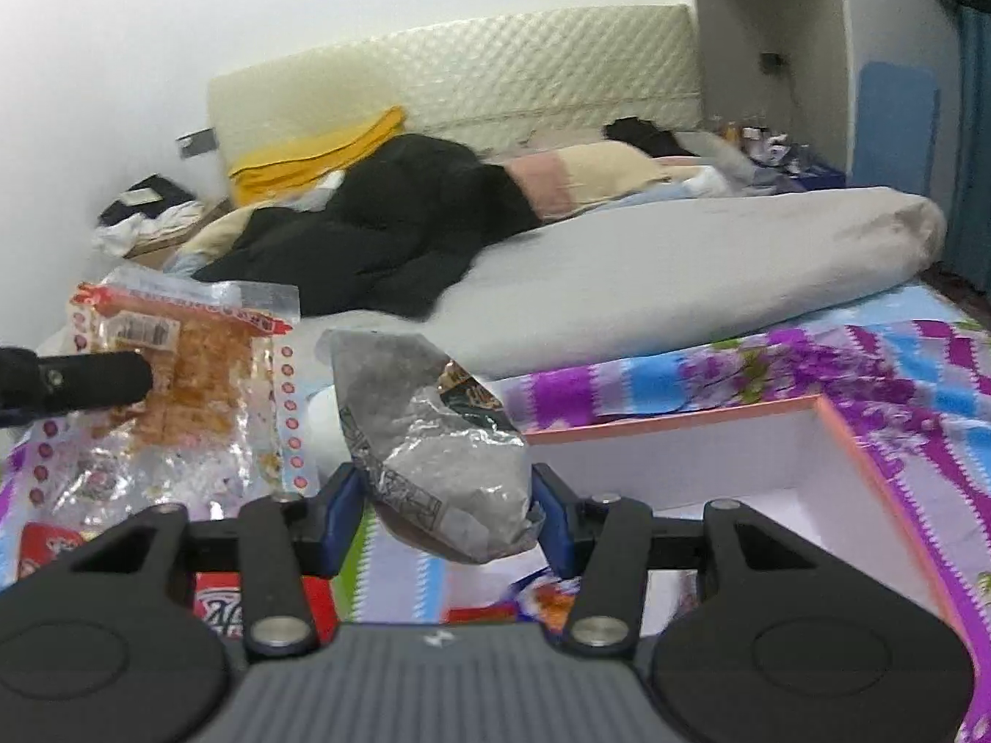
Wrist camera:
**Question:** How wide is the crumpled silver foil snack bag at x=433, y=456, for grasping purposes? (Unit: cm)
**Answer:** 3.9 cm

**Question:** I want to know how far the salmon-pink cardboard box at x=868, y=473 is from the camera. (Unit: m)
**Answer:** 0.323 m

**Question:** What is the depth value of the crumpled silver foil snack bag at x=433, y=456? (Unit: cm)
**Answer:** 13.1 cm

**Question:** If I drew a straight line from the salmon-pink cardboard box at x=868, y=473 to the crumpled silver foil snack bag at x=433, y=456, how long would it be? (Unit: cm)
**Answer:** 39.6 cm

